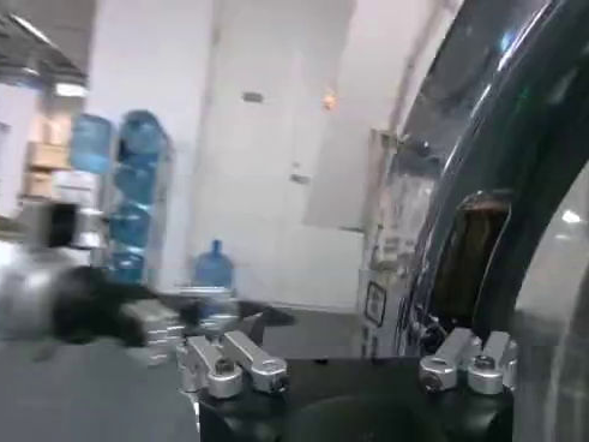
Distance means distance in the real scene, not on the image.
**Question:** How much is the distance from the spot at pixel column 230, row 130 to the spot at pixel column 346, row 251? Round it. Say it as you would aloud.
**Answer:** One hundred thirty-one centimetres

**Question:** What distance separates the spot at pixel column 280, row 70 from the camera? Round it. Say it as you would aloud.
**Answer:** Three hundred six centimetres

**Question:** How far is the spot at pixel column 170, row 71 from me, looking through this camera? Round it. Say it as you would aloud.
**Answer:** Three hundred nine centimetres

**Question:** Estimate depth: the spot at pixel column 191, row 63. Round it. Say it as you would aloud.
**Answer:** Three hundred nine centimetres

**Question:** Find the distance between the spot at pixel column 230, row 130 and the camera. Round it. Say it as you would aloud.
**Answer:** Three hundred nine centimetres

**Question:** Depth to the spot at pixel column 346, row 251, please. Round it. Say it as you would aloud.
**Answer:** Three hundred ten centimetres

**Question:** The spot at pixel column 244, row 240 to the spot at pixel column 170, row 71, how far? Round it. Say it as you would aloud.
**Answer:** One hundred forty-two centimetres

